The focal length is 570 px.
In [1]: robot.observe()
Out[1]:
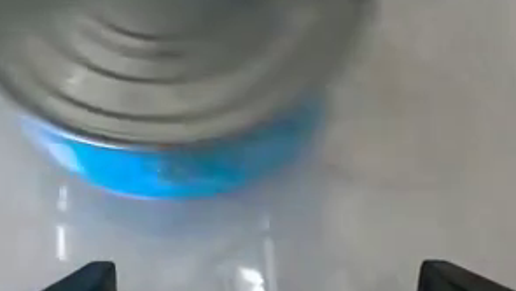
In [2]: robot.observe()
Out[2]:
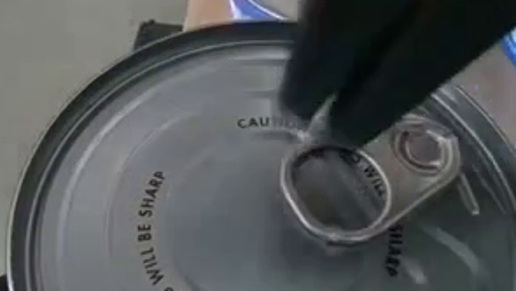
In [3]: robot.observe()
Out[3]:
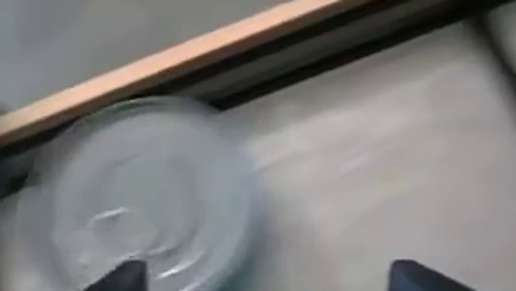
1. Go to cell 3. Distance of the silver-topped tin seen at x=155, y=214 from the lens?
199 millimeters
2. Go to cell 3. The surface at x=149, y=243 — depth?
194 millimeters
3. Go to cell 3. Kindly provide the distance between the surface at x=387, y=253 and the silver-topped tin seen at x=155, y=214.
89 millimeters
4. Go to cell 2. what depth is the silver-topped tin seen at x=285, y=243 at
84 millimeters
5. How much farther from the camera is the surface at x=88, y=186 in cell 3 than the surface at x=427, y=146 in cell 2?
119 millimeters
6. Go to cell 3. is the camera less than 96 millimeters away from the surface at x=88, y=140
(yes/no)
no
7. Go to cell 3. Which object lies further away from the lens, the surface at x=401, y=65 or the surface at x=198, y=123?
the surface at x=401, y=65
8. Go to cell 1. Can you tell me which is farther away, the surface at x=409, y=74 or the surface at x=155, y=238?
the surface at x=409, y=74
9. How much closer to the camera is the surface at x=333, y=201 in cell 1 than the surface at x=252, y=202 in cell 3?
64 millimeters
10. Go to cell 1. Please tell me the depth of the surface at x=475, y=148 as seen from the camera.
140 millimeters
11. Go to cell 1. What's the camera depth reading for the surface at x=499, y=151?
140 millimeters
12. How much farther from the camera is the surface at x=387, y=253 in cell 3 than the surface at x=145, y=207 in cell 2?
130 millimeters
